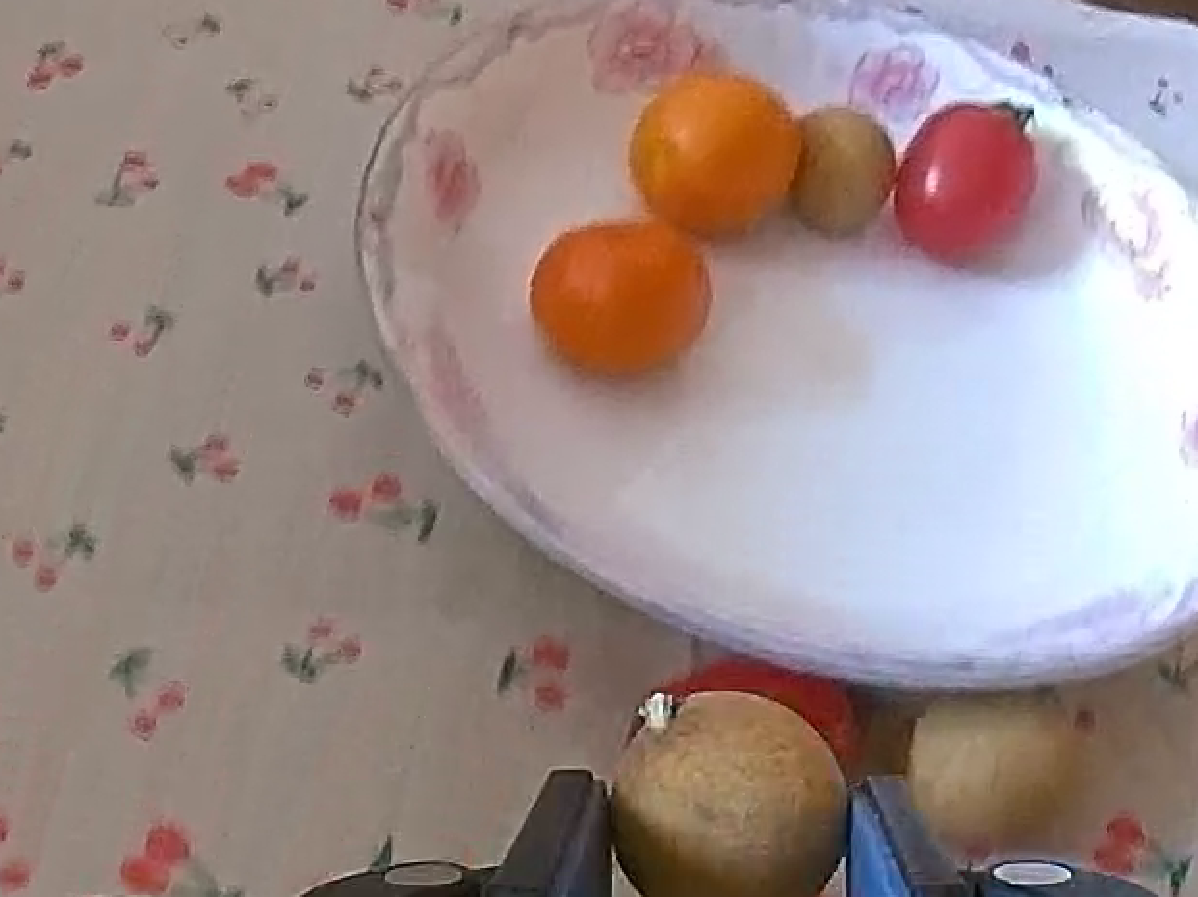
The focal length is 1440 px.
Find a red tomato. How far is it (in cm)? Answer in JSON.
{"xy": [965, 181], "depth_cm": 30.6}
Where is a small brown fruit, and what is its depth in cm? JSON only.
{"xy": [844, 166], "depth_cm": 30.4}
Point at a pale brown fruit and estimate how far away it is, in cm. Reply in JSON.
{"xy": [989, 763], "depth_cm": 22.7}
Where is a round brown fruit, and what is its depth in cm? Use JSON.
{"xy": [729, 807], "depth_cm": 14.6}
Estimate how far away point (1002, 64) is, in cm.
33.1
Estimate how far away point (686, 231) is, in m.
0.298
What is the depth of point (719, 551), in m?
0.256
